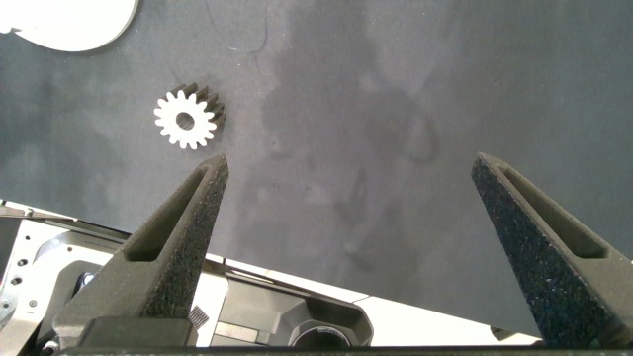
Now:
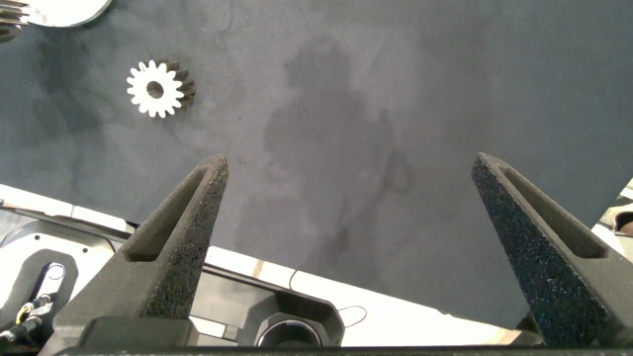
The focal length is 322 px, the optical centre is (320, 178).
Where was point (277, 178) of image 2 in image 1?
[313, 201]
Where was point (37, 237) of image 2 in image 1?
[69, 249]
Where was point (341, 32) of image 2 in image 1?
[389, 50]
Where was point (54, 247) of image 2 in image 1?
[87, 258]
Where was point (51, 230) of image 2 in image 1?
[83, 242]
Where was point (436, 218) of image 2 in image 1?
[478, 238]
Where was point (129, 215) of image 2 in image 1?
hidden
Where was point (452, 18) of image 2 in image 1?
[517, 33]
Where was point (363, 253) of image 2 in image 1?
[399, 271]
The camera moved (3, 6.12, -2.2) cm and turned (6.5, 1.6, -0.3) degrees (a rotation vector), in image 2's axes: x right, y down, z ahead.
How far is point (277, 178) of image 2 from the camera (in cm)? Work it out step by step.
In image 1: (313, 201)
Lens distortion: small
Without the rotation = (313, 201) rotated by (-6.5, -1.6, 0.3) degrees = (304, 238)
Parallax in y = 238 - 178 = 60 px
Pixels from centre = 238 - 178 = 60 px
Depth = (focal length * move down - pixels from centre * move ahead) / parallax = (322 * 6.12 - 60 * (-2.2)) / 60 = (1970.64 - (-132)) / 60 = 2102.64 / 60 = 35.0 cm
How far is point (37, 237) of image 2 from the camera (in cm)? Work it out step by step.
In image 1: (69, 249)
Lens distortion: small
Without the rotation = (69, 249) rotated by (-6.5, -1.6, 0.3) degrees = (45, 289)
Parallax in y = 289 - 237 = 52 px
Pixels from centre = 289 - 178 = 111 px
Depth = (focal length * move down - pixels from centre * move ahead) / parallax = (322 * 6.12 - 111 * (-2.2)) / 52 = (1970.64 - (-244.2)) / 52 = 2214.84 / 52 = 42.6 cm
